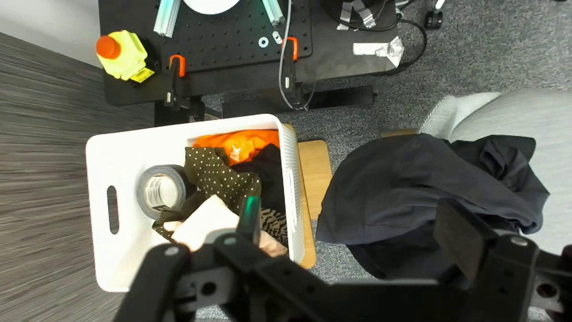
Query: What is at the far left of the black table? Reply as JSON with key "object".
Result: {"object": "yellow bottle with an orange cap"}
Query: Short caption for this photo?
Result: Robot gripper above a bin of fabrics
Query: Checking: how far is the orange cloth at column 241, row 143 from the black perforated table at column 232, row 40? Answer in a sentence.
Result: The distance separating the orange cloth at column 241, row 143 and the black perforated table at column 232, row 40 is roughly 197 mm.
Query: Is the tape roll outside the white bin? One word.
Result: No
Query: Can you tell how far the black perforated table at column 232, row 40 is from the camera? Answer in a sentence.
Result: Relative to the camera, the black perforated table at column 232, row 40 sits at a depth of 629 mm.
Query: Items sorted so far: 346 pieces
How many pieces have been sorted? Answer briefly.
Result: 346 pieces
